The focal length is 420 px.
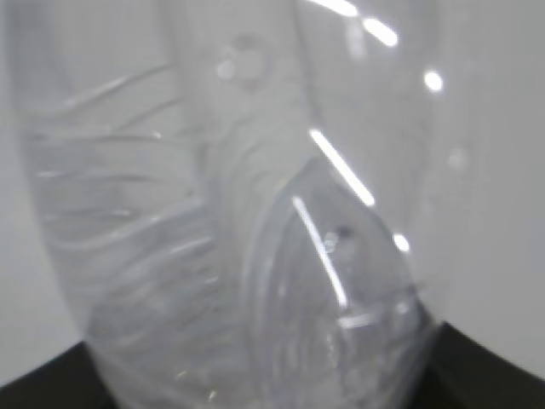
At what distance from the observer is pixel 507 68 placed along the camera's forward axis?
320 mm

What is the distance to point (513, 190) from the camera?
29.7 cm

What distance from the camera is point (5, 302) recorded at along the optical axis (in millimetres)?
273

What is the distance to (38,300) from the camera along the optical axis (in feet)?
0.950

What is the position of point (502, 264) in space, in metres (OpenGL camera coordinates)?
(0.156, -0.052, -0.288)

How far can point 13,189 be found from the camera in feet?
0.938

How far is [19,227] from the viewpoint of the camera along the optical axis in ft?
0.946

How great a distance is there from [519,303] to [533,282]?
0.058 feet

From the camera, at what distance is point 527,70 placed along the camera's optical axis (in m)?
0.311

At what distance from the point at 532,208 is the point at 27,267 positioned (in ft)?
1.152

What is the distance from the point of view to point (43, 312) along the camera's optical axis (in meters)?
0.287

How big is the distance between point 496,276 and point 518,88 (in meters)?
0.140

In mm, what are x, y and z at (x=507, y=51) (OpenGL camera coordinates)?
(178, 105, -322)
